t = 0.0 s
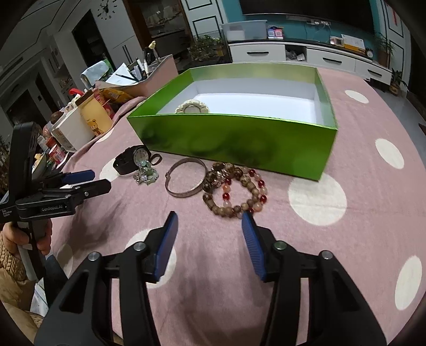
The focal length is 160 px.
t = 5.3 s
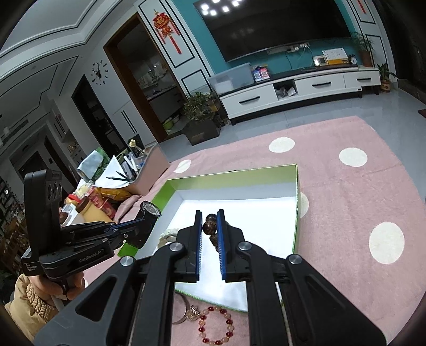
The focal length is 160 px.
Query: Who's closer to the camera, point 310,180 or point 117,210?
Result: point 310,180
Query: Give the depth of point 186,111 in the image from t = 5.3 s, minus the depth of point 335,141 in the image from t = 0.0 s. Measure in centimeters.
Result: 174 centimeters
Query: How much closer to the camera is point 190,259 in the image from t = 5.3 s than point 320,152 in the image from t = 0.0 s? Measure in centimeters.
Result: 5 centimeters
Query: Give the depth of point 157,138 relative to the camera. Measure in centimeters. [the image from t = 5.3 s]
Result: about 271 centimeters
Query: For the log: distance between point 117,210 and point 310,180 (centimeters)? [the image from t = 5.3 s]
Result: about 57 centimeters
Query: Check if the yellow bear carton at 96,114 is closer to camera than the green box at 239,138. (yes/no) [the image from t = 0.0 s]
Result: no
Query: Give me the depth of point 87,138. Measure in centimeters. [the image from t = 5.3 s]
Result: about 295 centimeters
